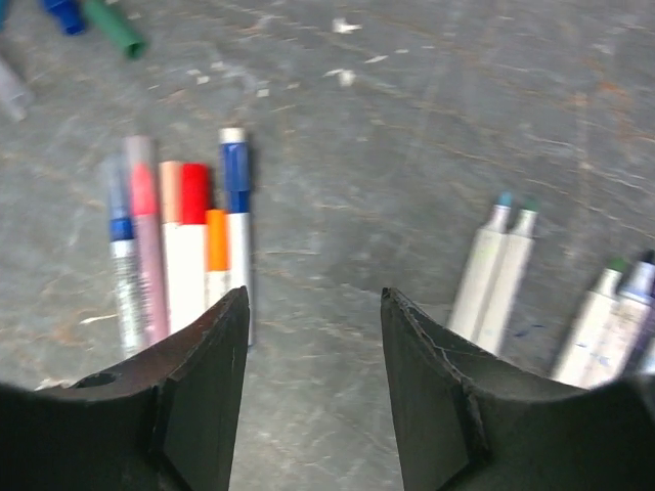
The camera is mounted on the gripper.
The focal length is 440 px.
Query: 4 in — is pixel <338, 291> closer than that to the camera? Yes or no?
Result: no
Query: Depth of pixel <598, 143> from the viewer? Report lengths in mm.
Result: 221
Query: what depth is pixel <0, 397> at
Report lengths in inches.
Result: 1.4
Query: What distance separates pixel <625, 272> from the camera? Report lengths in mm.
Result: 223
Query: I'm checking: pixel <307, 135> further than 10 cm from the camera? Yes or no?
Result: yes
